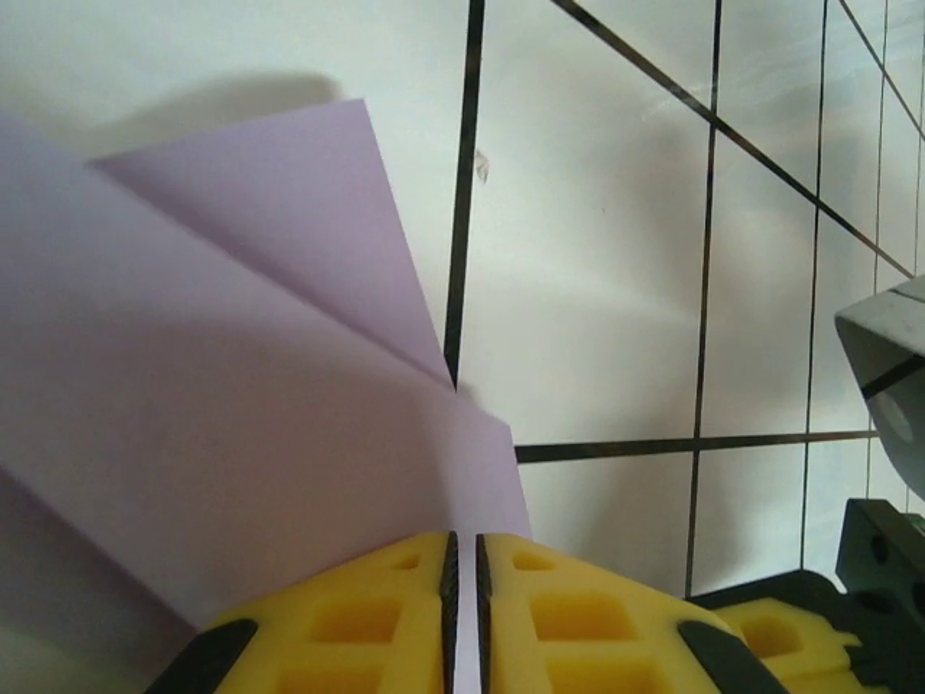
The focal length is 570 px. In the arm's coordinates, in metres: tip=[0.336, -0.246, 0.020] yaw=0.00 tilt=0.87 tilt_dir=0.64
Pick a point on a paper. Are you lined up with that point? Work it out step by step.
Paper: pixel (216, 405)
Where the gripper would land if it went straight down: (424, 542)
Error right in the picture ≈ -0.038 m
Error up in the picture ≈ 0.027 m
Picture right, in the arm's axes = (cos(yaw), sin(yaw)) = (cos(0.00), sin(0.00)) = (1.000, 0.000)
Picture up, in the arm's axes = (-sin(yaw), cos(yaw)) = (0.000, 1.000)
Move = error right × picture right + error up × picture up = -0.038 × (1.000, 0.000) + 0.027 × (0.000, 1.000) = (-0.038, 0.027) m
Goal = tip + move = (0.336, -0.246) + (-0.038, 0.027) = (0.298, -0.219) m
Length of the move = √((-0.038)² + 0.027²) = 0.047 m
Lined up (within 0.02 m)? 0.047 ≥ 0.02, so no
